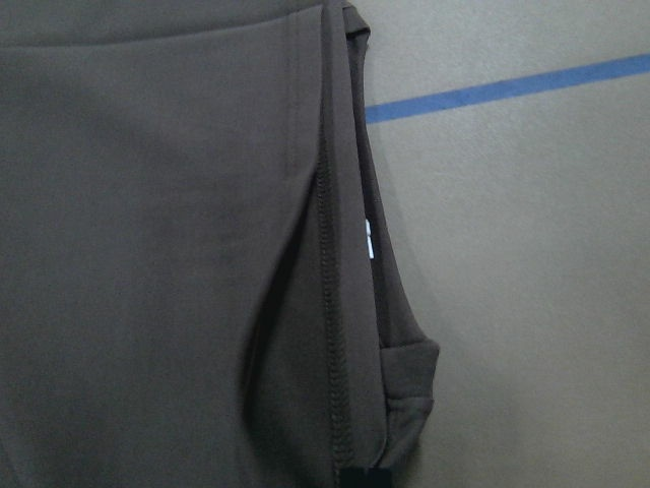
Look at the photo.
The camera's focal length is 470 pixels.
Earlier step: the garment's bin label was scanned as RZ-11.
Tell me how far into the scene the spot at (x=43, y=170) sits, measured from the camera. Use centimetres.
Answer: 26.4 cm
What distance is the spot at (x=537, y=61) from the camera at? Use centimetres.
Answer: 22.9 cm
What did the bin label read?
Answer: RZ-11
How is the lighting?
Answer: Rather dim
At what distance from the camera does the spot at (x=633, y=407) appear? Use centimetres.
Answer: 17.4 cm
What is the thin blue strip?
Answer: Looks like tape
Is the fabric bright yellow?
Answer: No, it's dark grey-brown
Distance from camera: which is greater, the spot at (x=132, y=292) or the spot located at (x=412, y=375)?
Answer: The spot at (x=132, y=292)
